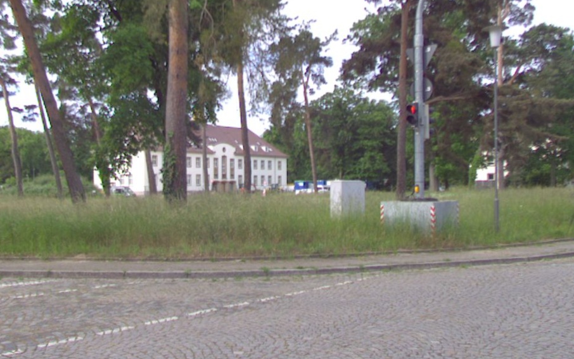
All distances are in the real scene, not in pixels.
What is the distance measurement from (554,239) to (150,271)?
1116cm

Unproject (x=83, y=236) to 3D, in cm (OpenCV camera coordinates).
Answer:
(-440, 120, 1331)

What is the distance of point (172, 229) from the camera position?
1372cm

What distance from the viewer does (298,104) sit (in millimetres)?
18063

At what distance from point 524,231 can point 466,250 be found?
3052mm

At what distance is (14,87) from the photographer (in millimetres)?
58799

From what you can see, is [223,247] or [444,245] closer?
[223,247]

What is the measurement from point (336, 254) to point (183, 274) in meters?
3.78

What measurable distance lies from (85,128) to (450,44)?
47.8m

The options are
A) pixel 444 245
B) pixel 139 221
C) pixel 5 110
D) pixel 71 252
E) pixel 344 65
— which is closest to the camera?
pixel 71 252

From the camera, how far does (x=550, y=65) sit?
2847 inches

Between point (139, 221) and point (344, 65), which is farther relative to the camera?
point (344, 65)

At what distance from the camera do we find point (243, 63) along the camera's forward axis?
1751cm

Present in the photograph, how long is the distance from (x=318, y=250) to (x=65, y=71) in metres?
15.9

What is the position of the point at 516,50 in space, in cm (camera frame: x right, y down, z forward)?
(2489, -1376, 7267)

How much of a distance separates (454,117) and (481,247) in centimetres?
1733

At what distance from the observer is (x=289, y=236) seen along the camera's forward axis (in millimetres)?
14043

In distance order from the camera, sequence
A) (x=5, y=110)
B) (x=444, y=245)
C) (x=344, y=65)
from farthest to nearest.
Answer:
(x=5, y=110) > (x=344, y=65) > (x=444, y=245)

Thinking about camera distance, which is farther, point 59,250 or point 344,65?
point 344,65

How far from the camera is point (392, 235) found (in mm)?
15006

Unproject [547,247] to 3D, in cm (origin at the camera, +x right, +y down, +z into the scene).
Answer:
(639, 163, 1650)

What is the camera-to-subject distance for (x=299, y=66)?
50.1 feet

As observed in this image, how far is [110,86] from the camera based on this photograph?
91.9 ft
